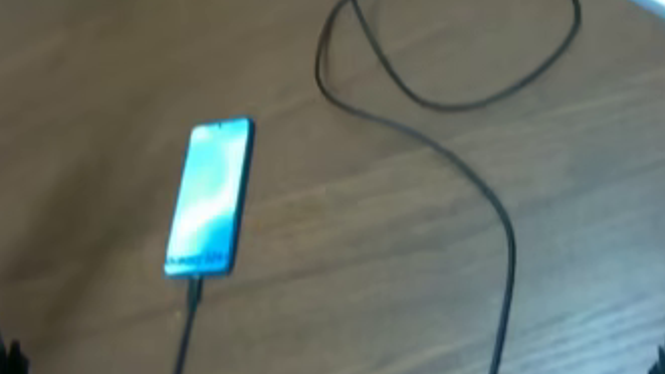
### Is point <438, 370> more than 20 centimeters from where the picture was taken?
Yes.

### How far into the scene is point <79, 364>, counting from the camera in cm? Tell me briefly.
Depth: 63.4 centimeters.

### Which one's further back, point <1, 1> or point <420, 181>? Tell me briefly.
The farther one is point <1, 1>.

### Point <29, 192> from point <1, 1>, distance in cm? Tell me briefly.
28.2 centimeters or so.

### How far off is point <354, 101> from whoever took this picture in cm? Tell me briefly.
Around 61.4 centimeters.

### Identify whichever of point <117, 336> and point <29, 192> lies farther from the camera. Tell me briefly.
That would be point <29, 192>.

